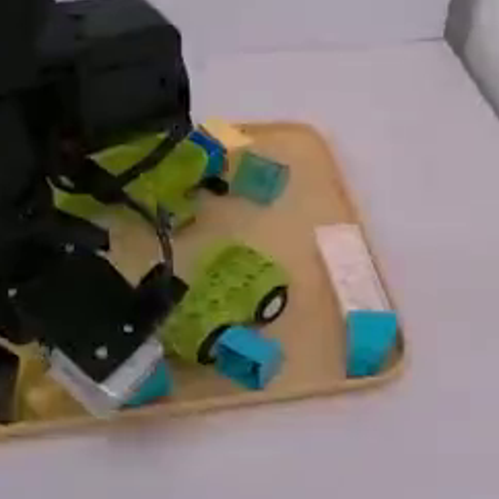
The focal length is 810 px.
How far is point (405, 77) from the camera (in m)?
0.771
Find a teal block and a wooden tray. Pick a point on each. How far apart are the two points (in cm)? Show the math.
Teal block: pixel (370, 328), depth ≈ 49.1 cm
Wooden tray: pixel (310, 328), depth ≈ 52.9 cm
Offset across the image ≈ 3.5 cm
Depth offset = 52.9 − 49.1 = 3.8 cm
Distance = √(offset across the image² + depth offset²) = √(3.5² + 3.8²) = 5.2 cm
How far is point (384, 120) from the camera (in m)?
0.713
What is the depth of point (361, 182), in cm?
64.9
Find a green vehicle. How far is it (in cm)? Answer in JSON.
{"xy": [238, 287], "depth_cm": 51.9}
